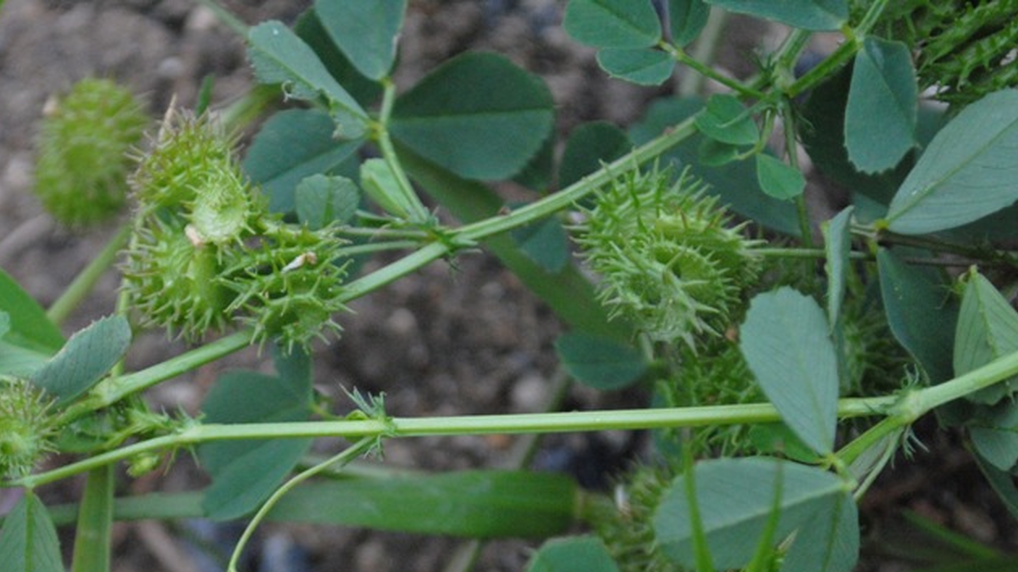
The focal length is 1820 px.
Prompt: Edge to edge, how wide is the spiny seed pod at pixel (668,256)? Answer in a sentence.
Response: From the image, the width of the spiny seed pod at pixel (668,256) is estimated at 0.4 inches.

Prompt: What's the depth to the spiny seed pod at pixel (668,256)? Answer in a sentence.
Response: The spiny seed pod at pixel (668,256) has a depth from the camera of 4.6 inches.

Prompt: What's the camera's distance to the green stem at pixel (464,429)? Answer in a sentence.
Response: From where the picture was taken, the green stem at pixel (464,429) is about 4.3 inches away.

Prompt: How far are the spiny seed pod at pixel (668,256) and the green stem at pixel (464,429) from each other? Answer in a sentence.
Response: distance from the spiny seed pod at pixel (668,256) to the green stem at pixel (464,429) is roughly 0.7 inches

